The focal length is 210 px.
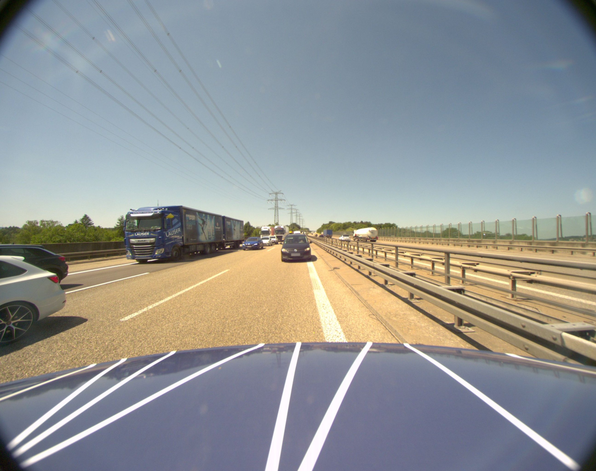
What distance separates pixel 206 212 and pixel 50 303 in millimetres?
16148

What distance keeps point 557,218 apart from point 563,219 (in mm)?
361

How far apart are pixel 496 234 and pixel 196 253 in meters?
34.3

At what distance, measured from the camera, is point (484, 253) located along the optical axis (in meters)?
20.3

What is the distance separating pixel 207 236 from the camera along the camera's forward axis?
19069 mm

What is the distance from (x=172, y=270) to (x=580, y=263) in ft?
80.5

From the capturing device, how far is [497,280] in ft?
15.0

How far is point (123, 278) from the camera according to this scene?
9012mm

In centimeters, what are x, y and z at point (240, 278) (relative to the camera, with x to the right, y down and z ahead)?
(-240, 164, 851)

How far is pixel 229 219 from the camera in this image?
82.4 feet

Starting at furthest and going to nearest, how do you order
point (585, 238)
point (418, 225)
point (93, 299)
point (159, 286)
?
point (418, 225) > point (585, 238) > point (159, 286) > point (93, 299)

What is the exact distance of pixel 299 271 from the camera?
937 cm

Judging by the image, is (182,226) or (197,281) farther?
(182,226)

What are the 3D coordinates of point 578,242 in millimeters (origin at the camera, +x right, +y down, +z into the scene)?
(23964, 383, 17976)

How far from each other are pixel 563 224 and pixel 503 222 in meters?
5.66

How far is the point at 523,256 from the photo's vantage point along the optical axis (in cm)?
1766

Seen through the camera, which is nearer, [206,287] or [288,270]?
[206,287]

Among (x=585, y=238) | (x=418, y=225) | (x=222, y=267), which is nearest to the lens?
(x=222, y=267)

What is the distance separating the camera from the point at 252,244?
23.1 meters

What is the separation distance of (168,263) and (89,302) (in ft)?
27.9

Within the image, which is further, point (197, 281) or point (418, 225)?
point (418, 225)

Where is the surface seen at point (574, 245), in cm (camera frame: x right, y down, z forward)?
(2386, 66, 1815)

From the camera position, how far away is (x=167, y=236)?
1347cm
